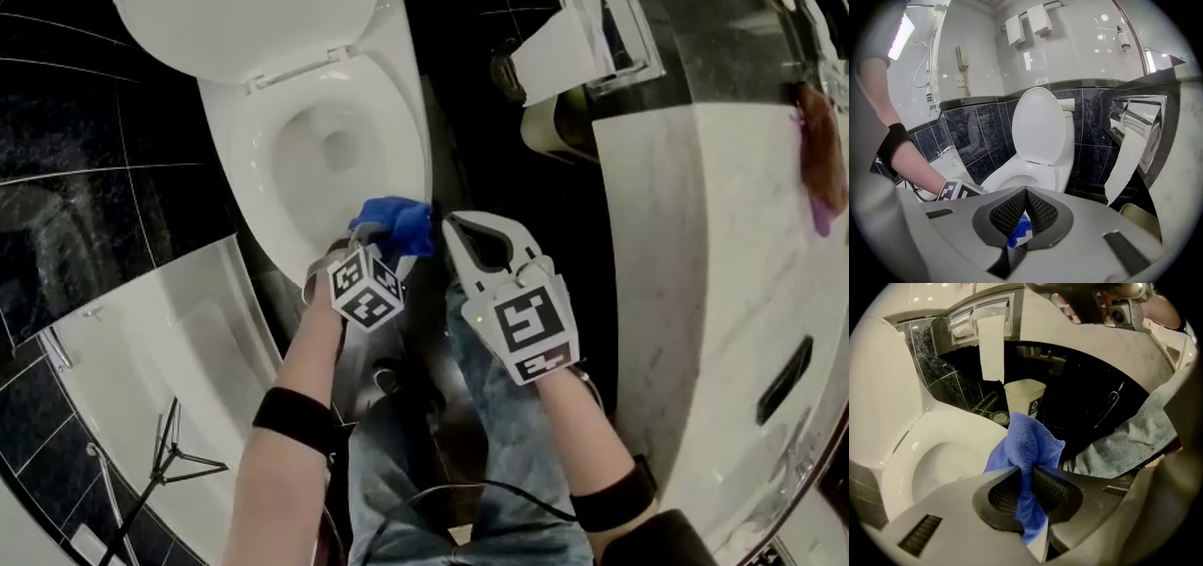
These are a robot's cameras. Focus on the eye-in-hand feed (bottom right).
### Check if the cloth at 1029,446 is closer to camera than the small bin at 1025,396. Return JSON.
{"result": true}

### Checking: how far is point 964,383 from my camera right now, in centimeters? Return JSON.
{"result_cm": 58}

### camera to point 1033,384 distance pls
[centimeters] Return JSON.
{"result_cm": 62}

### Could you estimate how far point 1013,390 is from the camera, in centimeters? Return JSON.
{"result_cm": 57}

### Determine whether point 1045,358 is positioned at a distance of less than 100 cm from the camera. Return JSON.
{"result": true}

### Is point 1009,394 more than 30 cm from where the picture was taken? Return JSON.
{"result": true}

